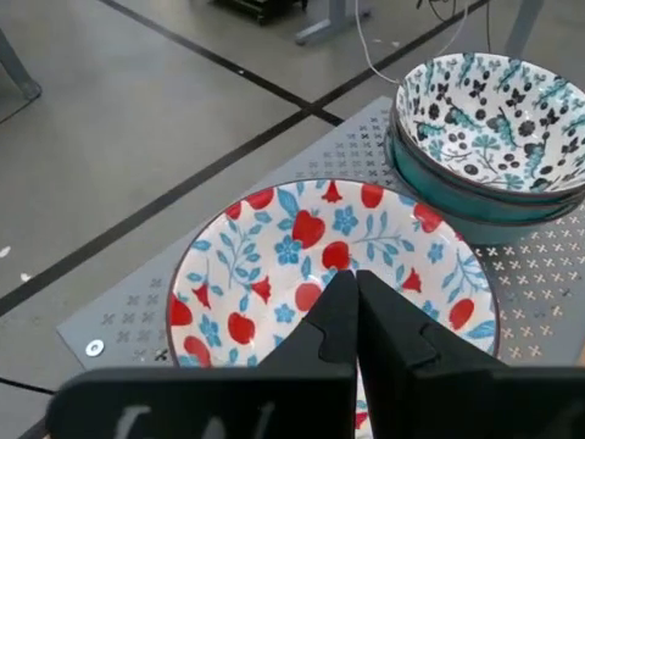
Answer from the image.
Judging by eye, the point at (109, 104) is 2.16 m from the camera.
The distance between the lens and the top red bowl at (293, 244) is 0.19 m.
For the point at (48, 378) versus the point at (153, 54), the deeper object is the point at (153, 54).
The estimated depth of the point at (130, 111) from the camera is 2.11 m.
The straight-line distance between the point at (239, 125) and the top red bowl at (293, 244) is 1.90 m.
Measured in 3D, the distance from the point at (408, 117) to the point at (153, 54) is 2.65 m.
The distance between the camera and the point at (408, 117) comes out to 0.24 m.
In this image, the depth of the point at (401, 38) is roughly 2.60 m.
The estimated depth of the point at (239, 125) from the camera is 2.00 m.
